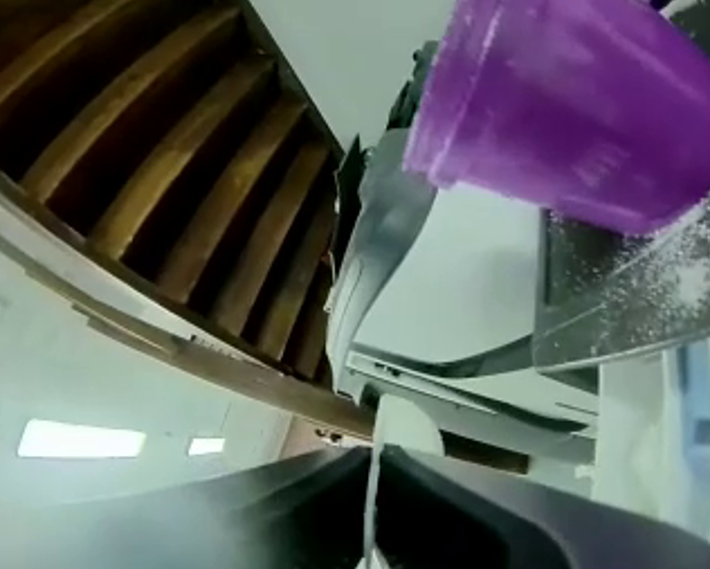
[request] Can you tell how far the spot at (x=90, y=432) is from the camera?
[reply] 1.62 m
[request] Who's closer to the camera, the spot at (x=419, y=187) or the spot at (x=270, y=172)?
[reply] the spot at (x=419, y=187)
[request] Note to self: check how much farther the spot at (x=347, y=59) is from the camera than the spot at (x=396, y=194).
[reply] 0.83 m
[request] How much distance separates the camera from the spot at (x=434, y=477)?
[reply] 0.08 m
[request] I'm checking: the spot at (x=347, y=70) further than 3 m from the camera?
[reply] no
